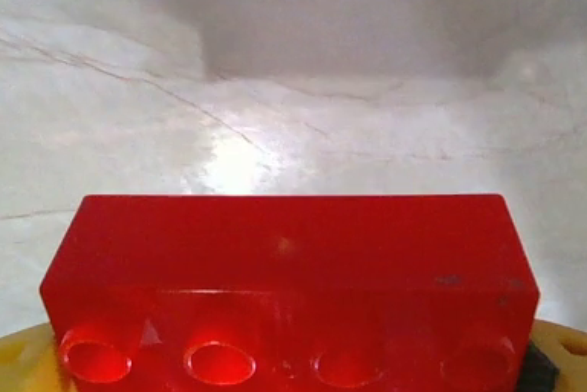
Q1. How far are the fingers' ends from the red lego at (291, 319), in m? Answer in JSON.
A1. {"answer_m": 0.021}

